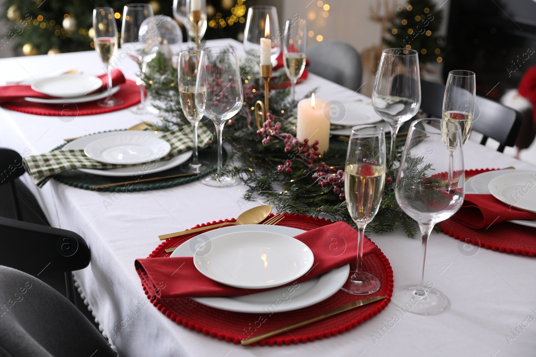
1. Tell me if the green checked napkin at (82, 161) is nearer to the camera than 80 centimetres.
No.
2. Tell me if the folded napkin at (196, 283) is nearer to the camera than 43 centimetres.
No.
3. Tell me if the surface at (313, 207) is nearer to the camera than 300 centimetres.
Yes.
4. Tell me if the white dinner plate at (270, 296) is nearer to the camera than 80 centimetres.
No.
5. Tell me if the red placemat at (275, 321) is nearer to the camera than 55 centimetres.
No.
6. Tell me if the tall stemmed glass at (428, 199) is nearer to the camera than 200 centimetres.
Yes.
